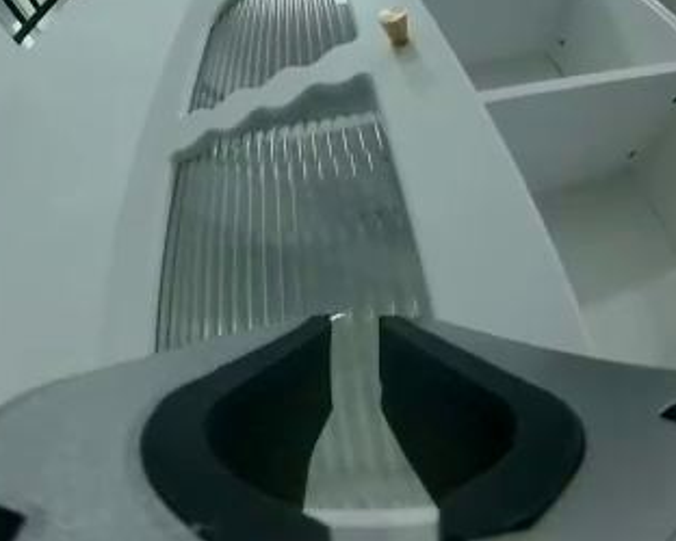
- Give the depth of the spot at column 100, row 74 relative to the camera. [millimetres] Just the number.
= 766
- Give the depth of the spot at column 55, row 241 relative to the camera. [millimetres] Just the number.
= 583
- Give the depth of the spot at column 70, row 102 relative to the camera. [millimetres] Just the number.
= 746
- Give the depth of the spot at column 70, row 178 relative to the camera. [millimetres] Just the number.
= 633
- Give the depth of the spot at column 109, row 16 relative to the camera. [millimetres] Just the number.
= 937
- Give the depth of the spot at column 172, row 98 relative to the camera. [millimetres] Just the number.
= 280
